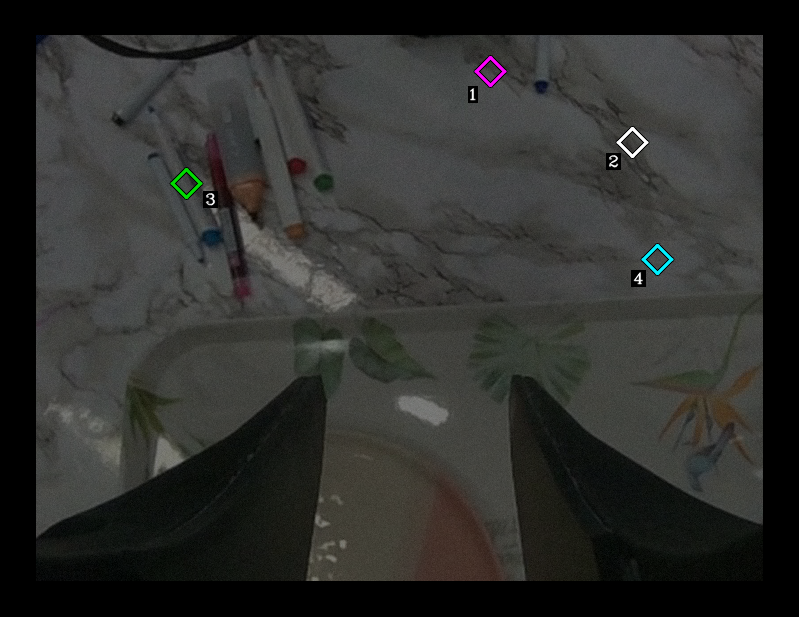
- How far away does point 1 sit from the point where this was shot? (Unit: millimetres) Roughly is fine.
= 469
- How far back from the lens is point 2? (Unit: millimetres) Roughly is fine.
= 445
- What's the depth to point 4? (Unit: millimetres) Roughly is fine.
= 425
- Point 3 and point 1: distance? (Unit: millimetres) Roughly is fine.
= 215
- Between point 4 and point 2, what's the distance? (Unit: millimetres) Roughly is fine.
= 81
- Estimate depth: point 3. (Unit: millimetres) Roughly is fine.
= 460
